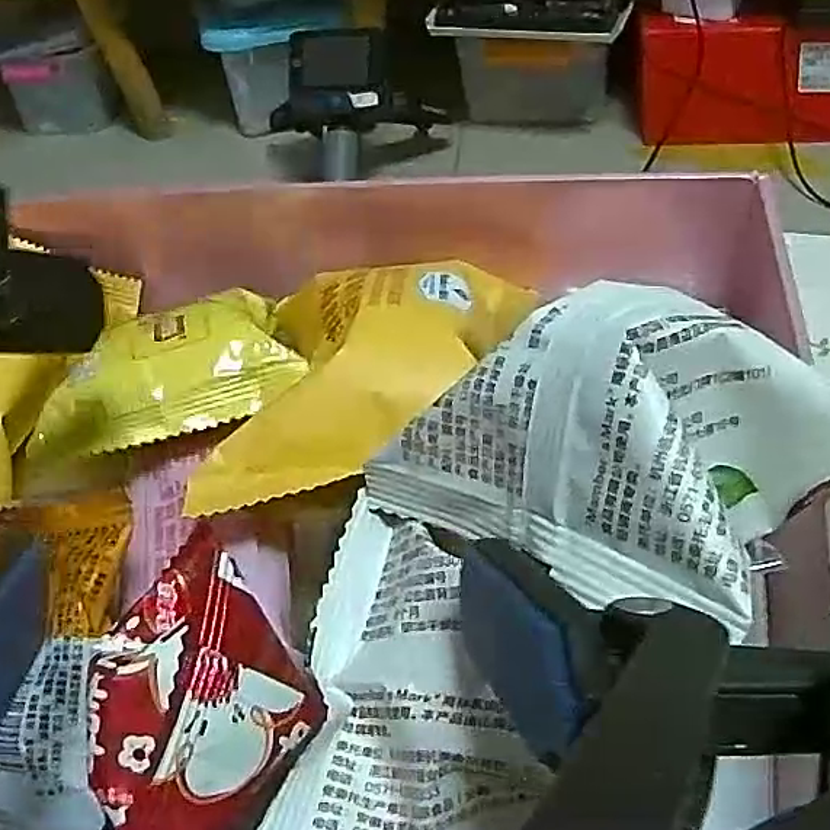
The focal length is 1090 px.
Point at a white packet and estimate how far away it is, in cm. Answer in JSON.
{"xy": [635, 436], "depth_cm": 15.3}
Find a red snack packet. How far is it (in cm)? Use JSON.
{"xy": [199, 698], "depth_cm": 15.1}
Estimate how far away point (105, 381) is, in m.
0.25
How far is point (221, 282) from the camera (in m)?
0.33
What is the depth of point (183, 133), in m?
1.15
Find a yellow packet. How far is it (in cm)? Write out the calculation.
Pixel: (199, 364)
Edges: (43, 414), (276, 342)
Size in the image = √((276 - 43)² + (414 - 342)²) = 244 px
Physical size ≈ 5.6 cm
Depth = focal length · physical size / size in the image = 1090 · 5.6 / 244 = 25.0 cm
